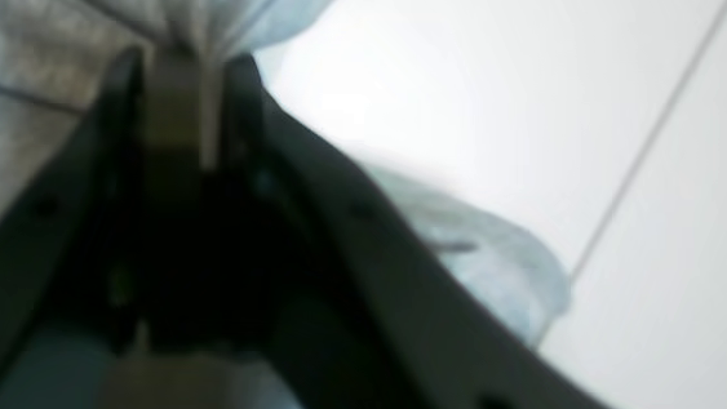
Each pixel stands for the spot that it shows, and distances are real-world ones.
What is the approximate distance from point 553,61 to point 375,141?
0.154ft

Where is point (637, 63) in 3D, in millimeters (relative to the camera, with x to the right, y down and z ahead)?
(64, -35, 189)

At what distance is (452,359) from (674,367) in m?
0.150

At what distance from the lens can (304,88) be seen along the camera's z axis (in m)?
0.175

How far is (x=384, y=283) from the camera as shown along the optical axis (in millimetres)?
75

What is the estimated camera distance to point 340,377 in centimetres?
8.0

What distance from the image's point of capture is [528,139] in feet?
0.611

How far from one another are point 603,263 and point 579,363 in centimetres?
2.5

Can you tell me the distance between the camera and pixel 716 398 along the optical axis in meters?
0.202

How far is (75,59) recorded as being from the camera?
0.436 ft

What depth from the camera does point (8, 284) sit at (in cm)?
6.7

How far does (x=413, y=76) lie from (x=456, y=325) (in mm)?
116

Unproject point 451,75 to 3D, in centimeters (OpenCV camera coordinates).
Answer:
(2.0, -3.2, 18.1)

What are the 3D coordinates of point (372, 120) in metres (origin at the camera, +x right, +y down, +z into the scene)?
(0.001, -0.021, 0.179)

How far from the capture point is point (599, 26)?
0.612 feet

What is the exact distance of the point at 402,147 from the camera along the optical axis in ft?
0.594

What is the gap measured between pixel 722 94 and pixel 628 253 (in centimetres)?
4.4
